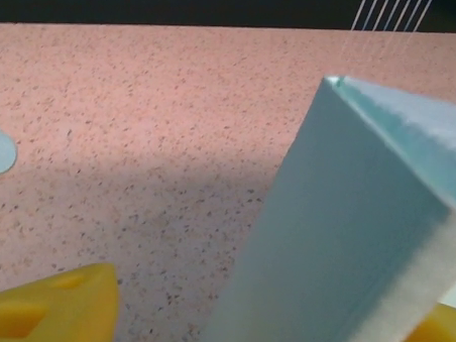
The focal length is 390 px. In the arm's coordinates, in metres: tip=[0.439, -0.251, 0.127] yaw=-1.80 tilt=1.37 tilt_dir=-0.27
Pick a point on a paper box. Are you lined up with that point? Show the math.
Paper box: pixel (364, 204)
Going straight down, the gripper lands: below the image
Error right in the image: about 0.013 m
Error up in the image: about -0.015 m (as if seen from straight overhead; perspective puts the point's pixel above the landing spot)
Image right, in the arm's axes = (cos(yaw), sin(yaw)) = (cos(-1.80), sin(-1.80)) = (-0.227, -0.974)
Image up, in the arm's axes = (-sin(yaw), cos(yaw)) = (0.974, -0.227)
Move = error right * image right + error up * image up = 0.013 * (-0.227, -0.974) + (-0.015) * (0.974, -0.227) = (-0.018, -0.009) m
Goal = tip + move = (0.439, -0.251) + (-0.018, -0.009) = (0.421, -0.260) m
Length of the move = sqrt((-0.018)^2 + (-0.009)^2) = 0.02012 m
Lined up (within 0.02 m)? 0.02012 >= 0.02, so no
